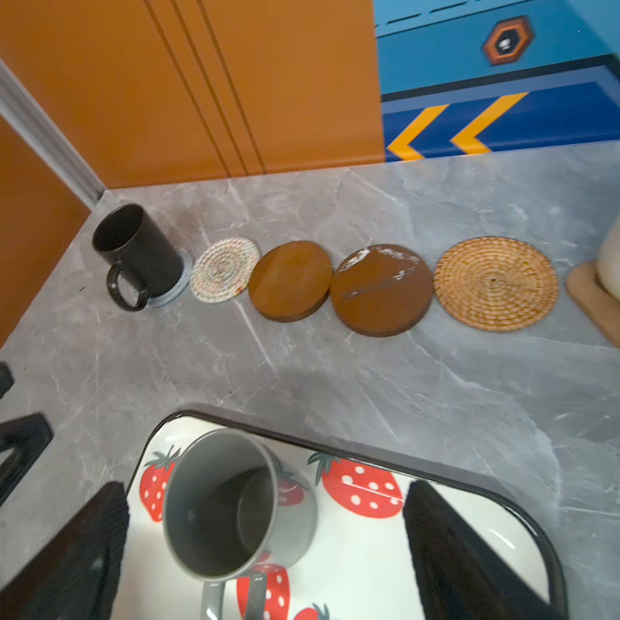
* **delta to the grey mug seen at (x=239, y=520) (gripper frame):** 25 mm to the left, then 215 mm down, then 133 mm forward
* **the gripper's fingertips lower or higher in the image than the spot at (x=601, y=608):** Higher
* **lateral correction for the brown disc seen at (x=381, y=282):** Right
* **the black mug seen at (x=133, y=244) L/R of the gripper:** Left
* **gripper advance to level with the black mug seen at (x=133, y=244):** 355 mm
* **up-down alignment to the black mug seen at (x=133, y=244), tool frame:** 49 mm down
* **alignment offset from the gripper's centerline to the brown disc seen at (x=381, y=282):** 126 mm to the right, then 69 mm down
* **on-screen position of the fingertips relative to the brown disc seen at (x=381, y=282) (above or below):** Below
